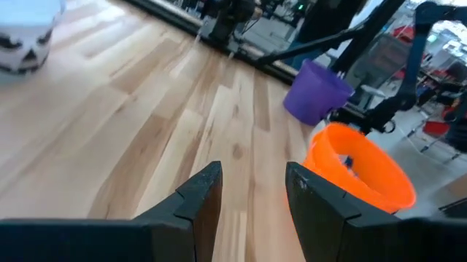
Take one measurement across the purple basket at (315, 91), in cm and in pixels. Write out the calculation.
Physical span ≈ 11.9 cm
Edge pixels: (294, 80), (334, 109)
Span in the image = √((334 - 294)² + (109 - 80)²) = 49 px
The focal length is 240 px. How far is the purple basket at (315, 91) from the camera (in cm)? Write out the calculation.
Distance = focal length × physical span / span in the image = 240 × 11.9 / 49 = 58.3 cm
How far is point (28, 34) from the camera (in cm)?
26.8
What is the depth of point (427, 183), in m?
3.176
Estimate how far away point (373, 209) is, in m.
0.065
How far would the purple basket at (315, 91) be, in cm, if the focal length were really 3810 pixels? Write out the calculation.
Distance = focal length × physical span / span in the image = 3810 × 11.9 / 49 = 925.3 cm
